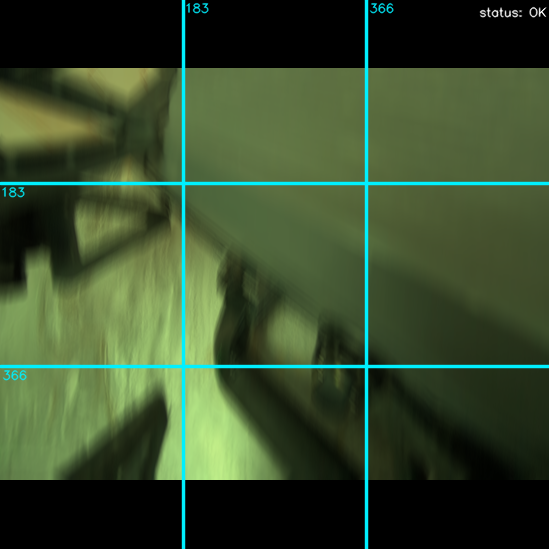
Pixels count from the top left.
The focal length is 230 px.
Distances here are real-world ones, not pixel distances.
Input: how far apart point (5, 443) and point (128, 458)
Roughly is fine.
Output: approx. 21 centimeters
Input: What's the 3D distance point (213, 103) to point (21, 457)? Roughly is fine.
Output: approx. 27 centimeters
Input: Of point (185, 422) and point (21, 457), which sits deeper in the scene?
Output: point (21, 457)
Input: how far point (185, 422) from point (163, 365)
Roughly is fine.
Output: approx. 4 centimeters
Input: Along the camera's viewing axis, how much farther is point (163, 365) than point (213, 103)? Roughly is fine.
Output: approx. 7 centimeters
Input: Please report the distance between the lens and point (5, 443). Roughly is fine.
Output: approx. 18 centimeters
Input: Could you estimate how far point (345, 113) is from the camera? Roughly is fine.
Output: approx. 7 centimeters
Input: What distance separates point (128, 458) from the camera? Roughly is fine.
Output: approx. 7 centimeters
